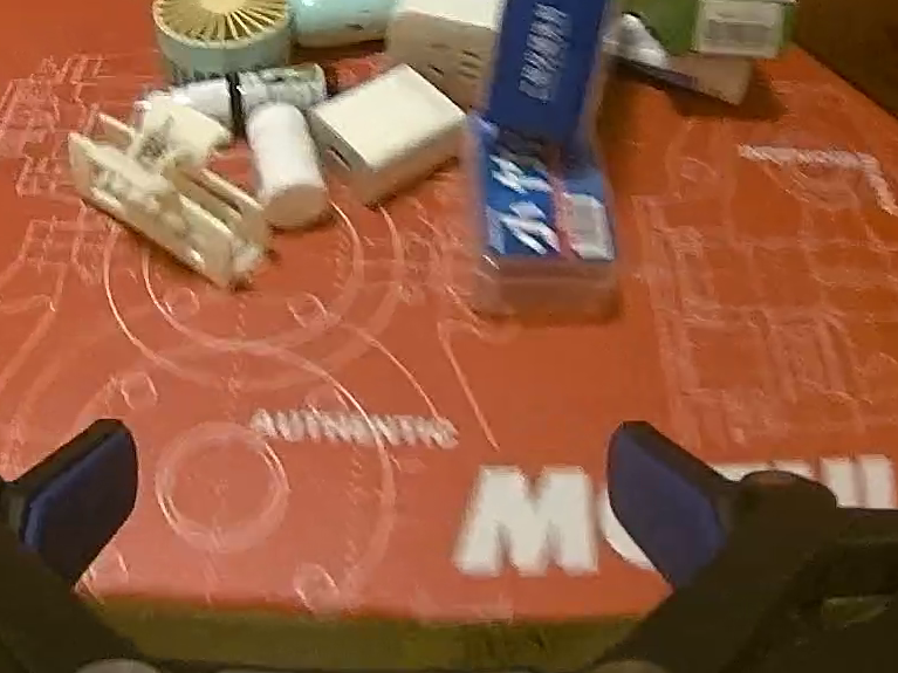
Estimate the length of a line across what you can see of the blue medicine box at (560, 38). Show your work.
True span ≈ 3.7 cm
Edges: (500, 27), (603, 47)
Span in the image = √((603 − 500)² + (47 − 27)²) = 105 px
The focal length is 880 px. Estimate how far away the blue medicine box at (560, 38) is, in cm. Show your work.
Depth = focal length × true span / span in the image = 880 × 3.7 / 105 = 31.0 cm
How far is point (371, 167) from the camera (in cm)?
33.5
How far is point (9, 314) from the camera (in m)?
0.310
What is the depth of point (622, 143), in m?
0.382
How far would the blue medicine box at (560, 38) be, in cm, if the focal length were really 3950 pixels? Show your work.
Depth = focal length × true span / span in the image = 3950 × 3.7 / 105 = 139.2 cm
